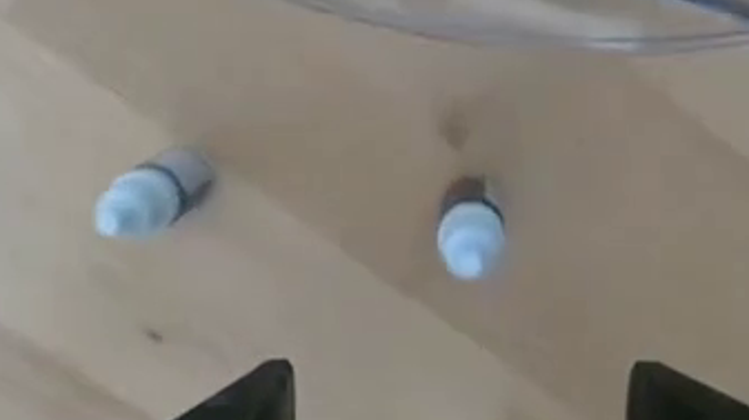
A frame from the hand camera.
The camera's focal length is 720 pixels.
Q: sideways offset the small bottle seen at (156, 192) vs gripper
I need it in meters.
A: 0.076 meters left
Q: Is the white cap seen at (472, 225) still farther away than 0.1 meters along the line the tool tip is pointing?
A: no
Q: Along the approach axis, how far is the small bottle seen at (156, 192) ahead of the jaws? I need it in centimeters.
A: 8.5 centimeters
